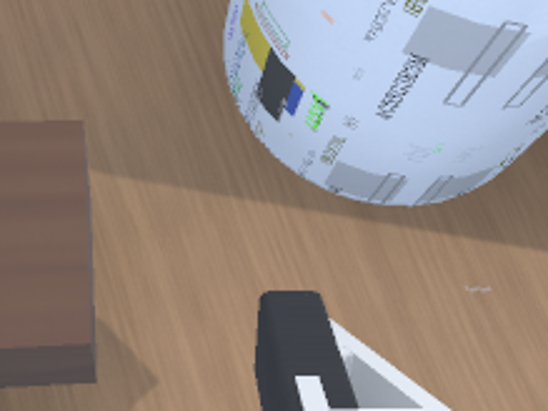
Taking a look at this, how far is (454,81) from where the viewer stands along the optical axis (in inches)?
5.42

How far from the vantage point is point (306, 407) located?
0.373 feet

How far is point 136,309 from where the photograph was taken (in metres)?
0.174

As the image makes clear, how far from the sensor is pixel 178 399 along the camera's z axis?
0.169m

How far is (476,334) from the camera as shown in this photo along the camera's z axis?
0.184 metres

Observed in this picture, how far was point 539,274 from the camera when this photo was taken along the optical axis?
192 millimetres

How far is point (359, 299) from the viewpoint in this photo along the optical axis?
0.599 feet

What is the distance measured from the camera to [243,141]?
7.52 inches
